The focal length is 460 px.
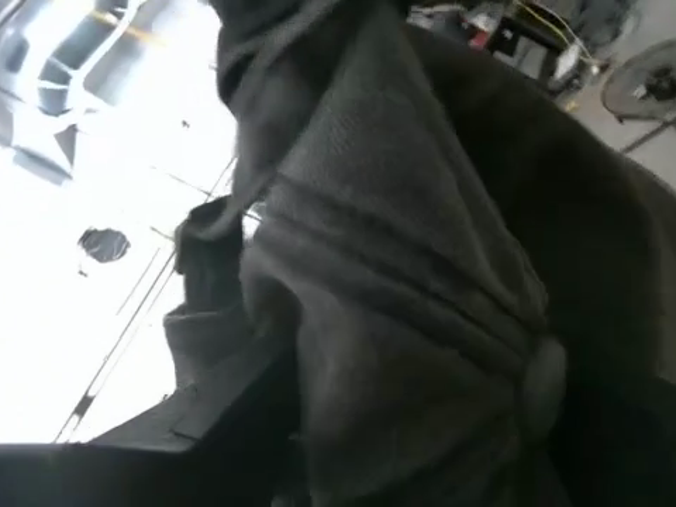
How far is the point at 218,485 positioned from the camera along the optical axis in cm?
6.5

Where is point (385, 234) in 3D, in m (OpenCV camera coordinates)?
(0.008, -0.003, 0.080)

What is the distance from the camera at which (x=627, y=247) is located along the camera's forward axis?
0.365 feet

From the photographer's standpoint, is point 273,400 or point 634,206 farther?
point 634,206

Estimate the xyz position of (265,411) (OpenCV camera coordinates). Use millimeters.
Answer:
(-13, 29, 82)

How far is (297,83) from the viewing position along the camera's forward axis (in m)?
0.094

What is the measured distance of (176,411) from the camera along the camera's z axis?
0.066 meters

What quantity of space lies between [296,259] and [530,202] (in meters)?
0.065

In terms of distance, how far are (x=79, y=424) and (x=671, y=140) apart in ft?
14.920

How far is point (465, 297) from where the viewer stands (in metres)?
0.078

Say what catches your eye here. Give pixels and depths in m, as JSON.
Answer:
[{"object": "hat", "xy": [396, 282], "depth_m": 0.078}]

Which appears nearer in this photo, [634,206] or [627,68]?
[634,206]

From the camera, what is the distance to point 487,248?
0.083 meters

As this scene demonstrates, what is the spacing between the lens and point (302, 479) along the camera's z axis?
87 mm

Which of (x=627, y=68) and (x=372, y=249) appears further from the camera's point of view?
(x=627, y=68)

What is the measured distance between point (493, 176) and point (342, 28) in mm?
49

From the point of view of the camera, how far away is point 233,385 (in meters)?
0.075

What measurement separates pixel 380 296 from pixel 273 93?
4.9cm
